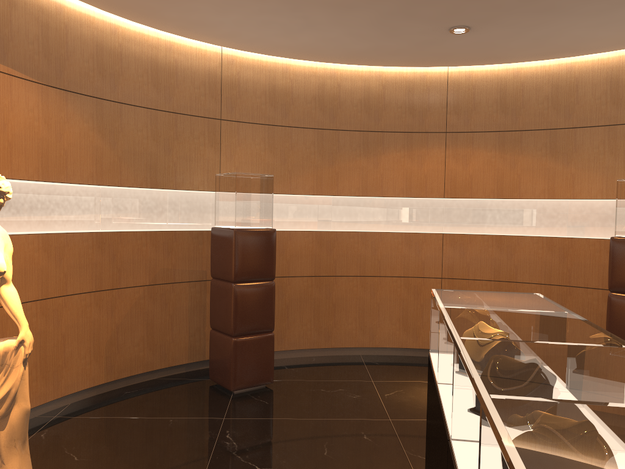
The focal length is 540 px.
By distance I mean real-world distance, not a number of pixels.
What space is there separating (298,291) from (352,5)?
122 inches

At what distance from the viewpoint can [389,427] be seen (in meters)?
4.21

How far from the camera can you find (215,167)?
5.59m

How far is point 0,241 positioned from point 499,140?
4.97 meters

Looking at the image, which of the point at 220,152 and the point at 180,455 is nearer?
the point at 180,455

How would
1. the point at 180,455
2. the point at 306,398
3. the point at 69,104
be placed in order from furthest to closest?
the point at 306,398 > the point at 69,104 > the point at 180,455

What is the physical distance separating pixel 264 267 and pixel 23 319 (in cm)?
226

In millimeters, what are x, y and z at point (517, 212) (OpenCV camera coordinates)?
(2256, -245, 5962)

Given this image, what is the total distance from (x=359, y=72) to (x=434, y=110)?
96 cm

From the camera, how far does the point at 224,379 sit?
494 cm

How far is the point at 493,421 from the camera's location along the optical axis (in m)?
1.14

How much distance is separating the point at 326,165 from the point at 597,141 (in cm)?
282

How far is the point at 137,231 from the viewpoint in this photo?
16.5 feet

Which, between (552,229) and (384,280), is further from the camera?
(384,280)

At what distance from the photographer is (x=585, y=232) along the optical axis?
563 centimetres

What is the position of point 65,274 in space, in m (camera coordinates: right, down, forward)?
(-2.02, 0.33, 4.42)

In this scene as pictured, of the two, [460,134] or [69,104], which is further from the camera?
[460,134]

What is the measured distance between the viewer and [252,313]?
4930 mm

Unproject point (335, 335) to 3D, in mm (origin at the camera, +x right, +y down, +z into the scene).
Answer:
(264, 1164, 6239)

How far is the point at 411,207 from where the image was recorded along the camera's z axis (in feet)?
20.5

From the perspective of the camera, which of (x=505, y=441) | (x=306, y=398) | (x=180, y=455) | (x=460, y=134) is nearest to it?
(x=505, y=441)

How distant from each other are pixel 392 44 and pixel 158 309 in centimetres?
343

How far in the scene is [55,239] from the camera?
14.2 feet
